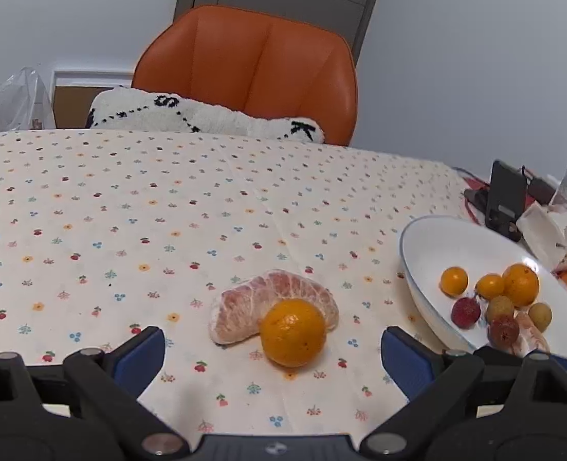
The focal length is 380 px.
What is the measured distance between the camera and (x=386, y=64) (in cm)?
150.9

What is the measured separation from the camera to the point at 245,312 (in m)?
0.23

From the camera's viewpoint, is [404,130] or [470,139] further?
[404,130]

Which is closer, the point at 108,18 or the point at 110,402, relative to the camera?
the point at 110,402

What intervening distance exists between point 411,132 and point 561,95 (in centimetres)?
65.3

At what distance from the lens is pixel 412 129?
54.40 inches

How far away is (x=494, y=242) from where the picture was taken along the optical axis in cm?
35.1

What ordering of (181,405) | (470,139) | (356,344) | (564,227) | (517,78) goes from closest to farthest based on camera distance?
(181,405) → (356,344) → (564,227) → (517,78) → (470,139)

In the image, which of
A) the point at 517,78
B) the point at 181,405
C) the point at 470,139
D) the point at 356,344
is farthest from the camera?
the point at 470,139

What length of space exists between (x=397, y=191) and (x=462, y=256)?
0.474 ft

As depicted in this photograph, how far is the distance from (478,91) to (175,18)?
3.908ft

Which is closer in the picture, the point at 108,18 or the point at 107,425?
the point at 107,425

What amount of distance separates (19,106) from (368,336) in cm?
145.6

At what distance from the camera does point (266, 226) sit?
33.4 cm

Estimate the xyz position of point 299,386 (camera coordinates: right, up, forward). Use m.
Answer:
(0.009, -0.089, 0.206)

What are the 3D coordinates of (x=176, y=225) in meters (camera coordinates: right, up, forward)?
(-0.087, 0.005, 0.303)

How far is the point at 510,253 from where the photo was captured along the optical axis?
1.134 ft

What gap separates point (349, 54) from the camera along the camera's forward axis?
72.4 centimetres

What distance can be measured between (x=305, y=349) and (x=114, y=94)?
685 millimetres

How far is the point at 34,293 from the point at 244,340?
0.456 ft

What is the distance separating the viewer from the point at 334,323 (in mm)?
249

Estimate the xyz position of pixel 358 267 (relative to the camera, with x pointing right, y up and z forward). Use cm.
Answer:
(6.3, -3.1, 31.6)

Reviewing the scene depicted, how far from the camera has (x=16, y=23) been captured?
43.72 inches
